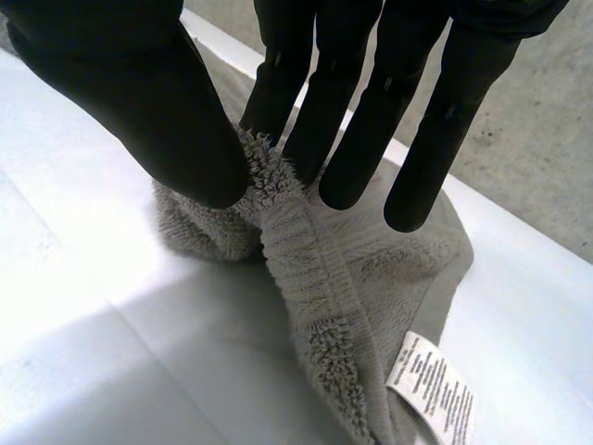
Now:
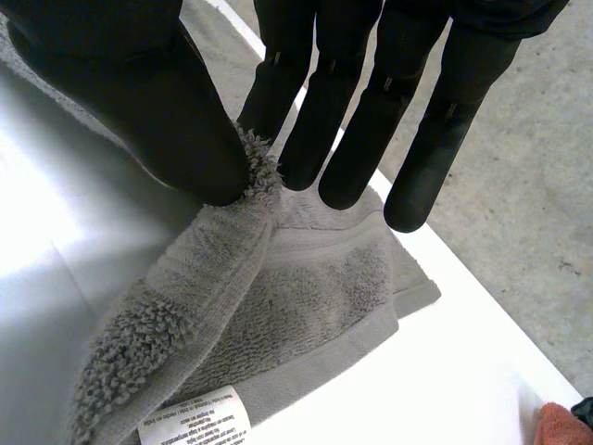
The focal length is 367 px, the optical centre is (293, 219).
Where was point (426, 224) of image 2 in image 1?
[477, 192]
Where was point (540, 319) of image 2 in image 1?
out of view
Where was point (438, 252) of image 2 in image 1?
[498, 217]
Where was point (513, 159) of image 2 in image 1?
[558, 98]
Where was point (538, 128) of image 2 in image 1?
[578, 56]
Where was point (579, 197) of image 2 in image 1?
out of view
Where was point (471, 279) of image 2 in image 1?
[543, 238]
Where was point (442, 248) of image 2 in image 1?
[501, 213]
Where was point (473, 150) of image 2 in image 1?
[508, 101]
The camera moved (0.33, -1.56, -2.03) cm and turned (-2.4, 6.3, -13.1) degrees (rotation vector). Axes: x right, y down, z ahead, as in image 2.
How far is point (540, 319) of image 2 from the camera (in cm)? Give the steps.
Match in image 1: out of view, so can't triangulate
Estimated depth ≈ 54.5 cm
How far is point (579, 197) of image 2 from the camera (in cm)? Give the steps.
Match in image 1: out of view, so can't triangulate
Estimated depth ≈ 49.3 cm
